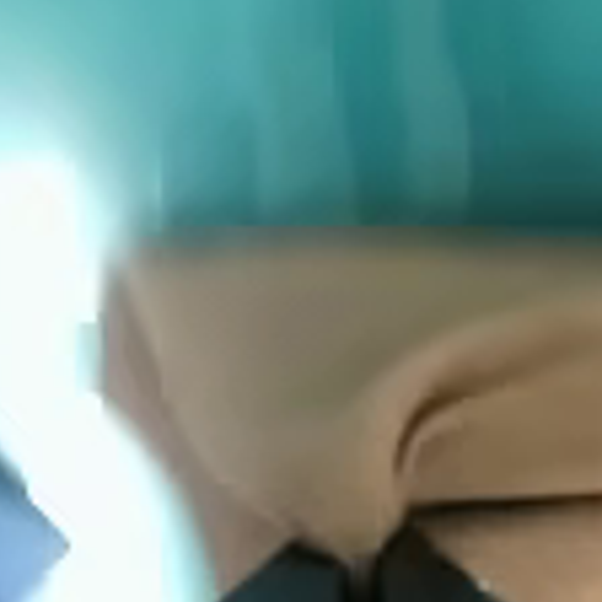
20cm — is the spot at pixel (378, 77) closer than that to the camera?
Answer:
no
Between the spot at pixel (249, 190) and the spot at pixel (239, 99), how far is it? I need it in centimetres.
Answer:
approximately 1.9cm
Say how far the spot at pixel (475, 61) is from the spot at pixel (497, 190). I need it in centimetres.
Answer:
approximately 2.8cm
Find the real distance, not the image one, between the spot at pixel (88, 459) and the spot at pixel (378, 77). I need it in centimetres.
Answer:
approximately 10.2cm
